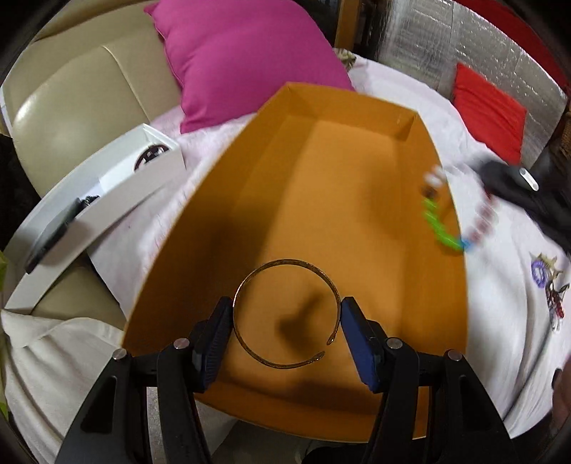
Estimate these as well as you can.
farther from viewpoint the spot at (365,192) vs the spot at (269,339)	The spot at (365,192)
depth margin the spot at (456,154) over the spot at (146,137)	0.06 metres
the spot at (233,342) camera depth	0.15 metres
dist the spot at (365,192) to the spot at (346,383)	0.18 metres
